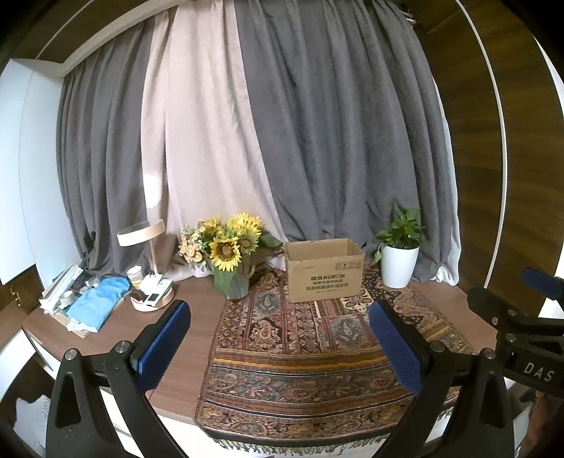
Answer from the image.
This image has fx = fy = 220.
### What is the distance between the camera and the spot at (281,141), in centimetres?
65.9 centimetres

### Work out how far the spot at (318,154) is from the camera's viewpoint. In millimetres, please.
665 millimetres

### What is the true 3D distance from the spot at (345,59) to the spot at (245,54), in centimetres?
35.7 centimetres

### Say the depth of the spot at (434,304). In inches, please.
21.3 inches

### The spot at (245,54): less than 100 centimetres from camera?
yep

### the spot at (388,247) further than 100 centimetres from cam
nope

